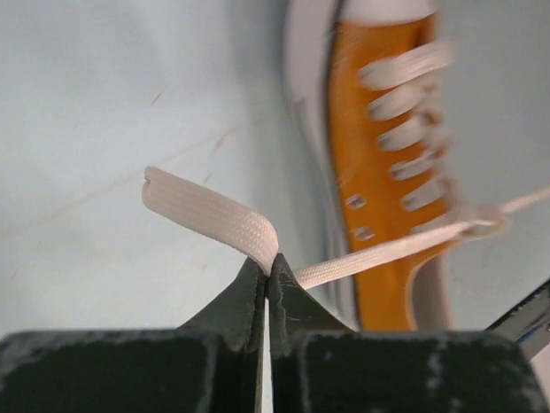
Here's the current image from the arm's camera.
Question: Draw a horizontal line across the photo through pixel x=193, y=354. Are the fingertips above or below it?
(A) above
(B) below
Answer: (A) above

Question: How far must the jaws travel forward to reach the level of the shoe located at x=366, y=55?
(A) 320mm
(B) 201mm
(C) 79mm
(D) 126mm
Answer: (C) 79mm

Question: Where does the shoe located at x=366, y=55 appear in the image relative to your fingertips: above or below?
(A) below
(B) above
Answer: (B) above

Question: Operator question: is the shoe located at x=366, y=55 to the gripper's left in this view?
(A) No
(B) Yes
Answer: (A) No

